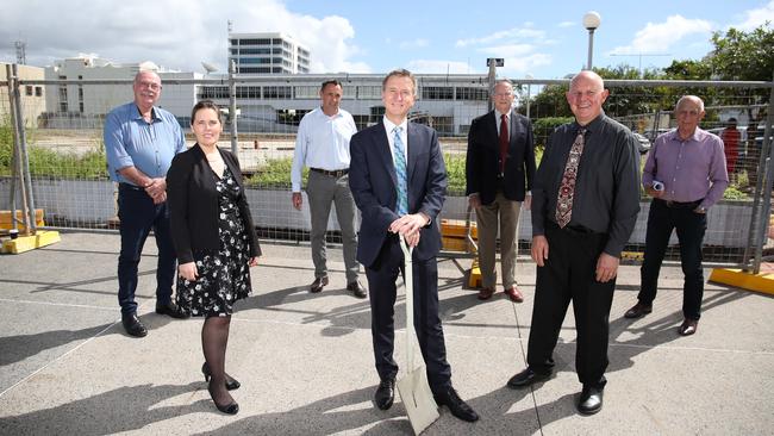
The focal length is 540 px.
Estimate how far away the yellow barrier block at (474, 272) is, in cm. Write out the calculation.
Endpoints: (475, 259), (473, 289)
Actual span ≈ 30.8 cm
Span in pixels = √((475 − 473)² + (289 − 259)²) = 30 px
Depth = focal length × actual span ÷ span in pixels = 540 × 30.8 ÷ 30 = 554.4 cm
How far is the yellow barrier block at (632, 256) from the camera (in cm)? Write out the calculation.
Endpoints: (621, 255), (643, 256)
Actual span ≈ 26.8 cm
Span in pixels = √((643 − 621)² + (256 − 255)²) = 22 px
Depth = focal length × actual span ÷ span in pixels = 540 × 26.8 ÷ 22 = 657.8 cm
